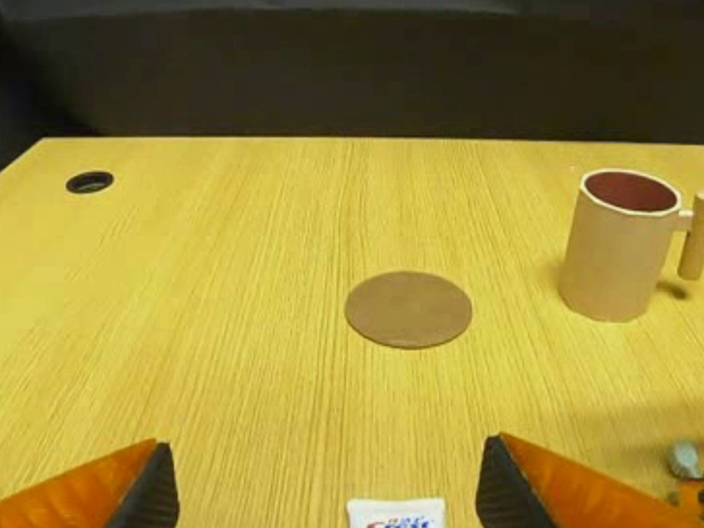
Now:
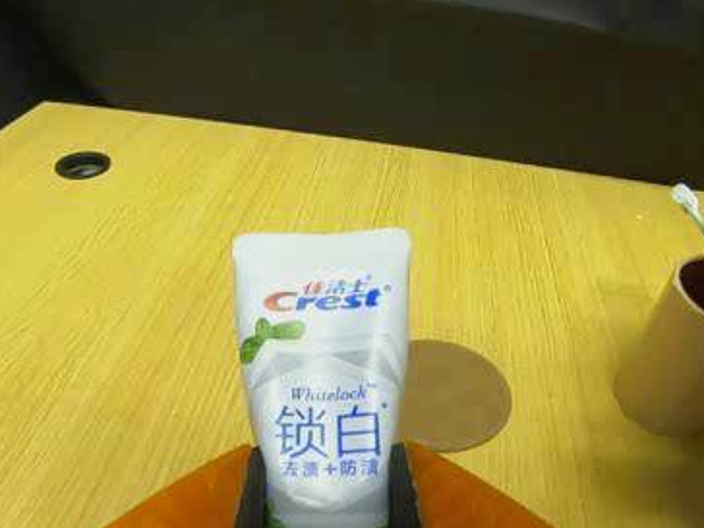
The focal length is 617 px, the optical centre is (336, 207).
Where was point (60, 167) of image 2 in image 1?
[69, 186]
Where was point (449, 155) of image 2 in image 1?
[401, 138]
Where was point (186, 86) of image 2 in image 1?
[168, 106]
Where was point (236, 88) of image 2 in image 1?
[211, 103]
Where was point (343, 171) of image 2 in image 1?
[312, 160]
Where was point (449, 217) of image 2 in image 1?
[406, 182]
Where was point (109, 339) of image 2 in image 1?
[140, 299]
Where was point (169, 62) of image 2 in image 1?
[150, 88]
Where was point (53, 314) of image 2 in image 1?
[90, 288]
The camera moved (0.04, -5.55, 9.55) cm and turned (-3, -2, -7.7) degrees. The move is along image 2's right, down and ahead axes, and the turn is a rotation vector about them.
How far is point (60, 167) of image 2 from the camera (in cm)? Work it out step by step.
Same point in image 1: (69, 186)
Lens distortion: too large to triangulate
Depth by eye ≈ 52.5 cm
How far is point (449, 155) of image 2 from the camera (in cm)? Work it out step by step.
Same point in image 1: (401, 138)
Lens distortion: too large to triangulate
Depth by eye ≈ 60.2 cm
